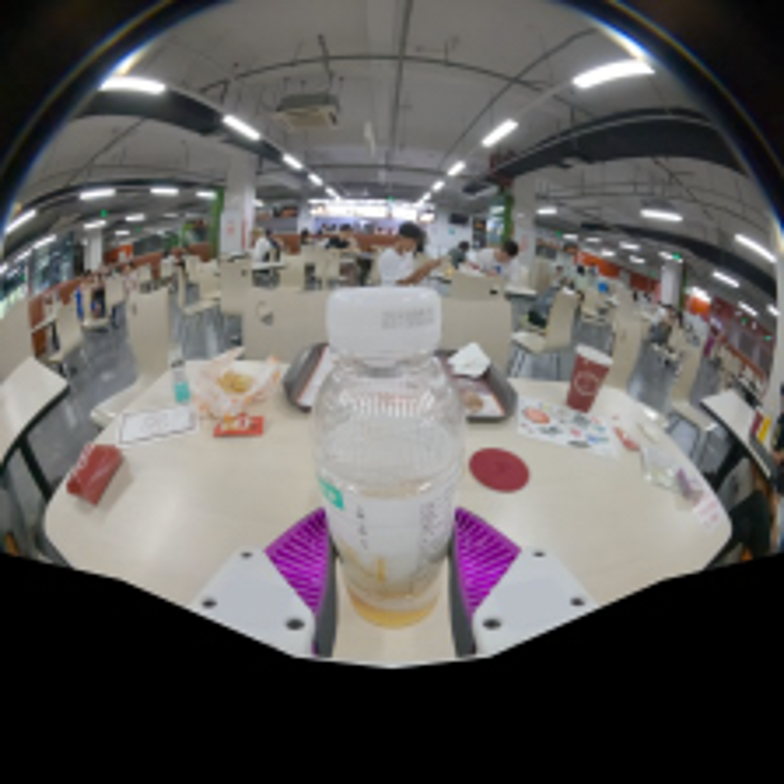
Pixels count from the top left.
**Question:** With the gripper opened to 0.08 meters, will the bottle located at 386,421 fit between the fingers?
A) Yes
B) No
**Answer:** A

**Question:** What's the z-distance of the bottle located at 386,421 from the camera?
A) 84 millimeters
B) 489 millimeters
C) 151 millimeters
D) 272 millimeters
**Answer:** A

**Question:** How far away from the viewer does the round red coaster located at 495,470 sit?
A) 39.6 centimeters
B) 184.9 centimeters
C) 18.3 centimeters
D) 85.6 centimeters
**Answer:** A

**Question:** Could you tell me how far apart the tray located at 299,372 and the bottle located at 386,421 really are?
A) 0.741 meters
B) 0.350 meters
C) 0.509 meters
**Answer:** C

